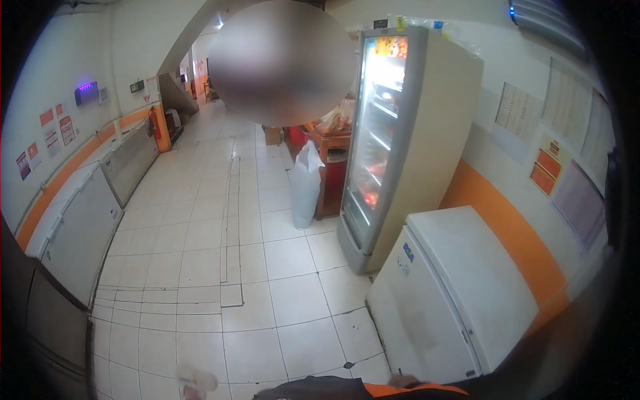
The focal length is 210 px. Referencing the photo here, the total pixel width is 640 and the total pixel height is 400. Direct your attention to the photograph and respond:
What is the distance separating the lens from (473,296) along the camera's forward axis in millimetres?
490

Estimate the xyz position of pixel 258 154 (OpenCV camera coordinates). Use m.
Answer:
(-0.713, -0.658, 2.935)

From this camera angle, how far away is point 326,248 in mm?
1760

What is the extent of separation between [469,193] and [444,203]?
190mm

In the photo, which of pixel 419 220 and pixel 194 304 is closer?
pixel 419 220

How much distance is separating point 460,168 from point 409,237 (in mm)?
559

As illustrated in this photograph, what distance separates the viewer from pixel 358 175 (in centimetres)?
148.0

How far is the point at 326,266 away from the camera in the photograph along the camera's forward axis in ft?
5.230

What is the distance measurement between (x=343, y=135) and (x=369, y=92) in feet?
1.690

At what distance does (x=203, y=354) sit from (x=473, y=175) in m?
2.033

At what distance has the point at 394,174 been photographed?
0.952m

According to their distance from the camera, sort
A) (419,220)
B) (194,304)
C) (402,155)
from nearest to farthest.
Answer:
(419,220) → (402,155) → (194,304)

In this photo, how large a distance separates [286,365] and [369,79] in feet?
6.021

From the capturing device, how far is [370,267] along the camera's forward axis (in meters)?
1.450

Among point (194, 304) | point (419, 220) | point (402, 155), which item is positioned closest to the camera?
point (419, 220)

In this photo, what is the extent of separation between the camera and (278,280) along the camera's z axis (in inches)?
58.73

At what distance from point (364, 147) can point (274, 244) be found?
3.632 ft

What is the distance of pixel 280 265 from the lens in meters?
1.602

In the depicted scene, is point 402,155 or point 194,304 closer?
point 402,155

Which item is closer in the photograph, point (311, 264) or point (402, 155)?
point (402, 155)

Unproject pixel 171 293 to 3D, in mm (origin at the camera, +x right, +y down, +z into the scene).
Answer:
(-1083, 755, 1246)

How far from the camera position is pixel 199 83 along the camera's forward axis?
667.9cm

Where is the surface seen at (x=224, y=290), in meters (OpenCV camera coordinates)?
(-0.630, 0.701, 1.368)
